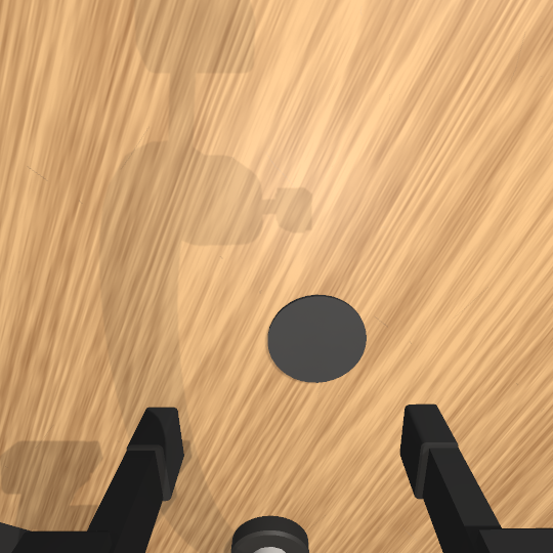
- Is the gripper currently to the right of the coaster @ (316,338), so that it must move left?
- Nope.
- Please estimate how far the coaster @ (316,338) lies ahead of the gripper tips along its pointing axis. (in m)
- I'd say 0.211 m.
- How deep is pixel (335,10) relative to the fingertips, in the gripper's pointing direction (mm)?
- Looks like 213 mm.
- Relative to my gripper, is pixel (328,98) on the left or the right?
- right
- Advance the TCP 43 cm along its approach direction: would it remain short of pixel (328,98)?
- Nope.
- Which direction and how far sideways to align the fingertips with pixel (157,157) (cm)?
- Best guess: 10.1 cm to the left.
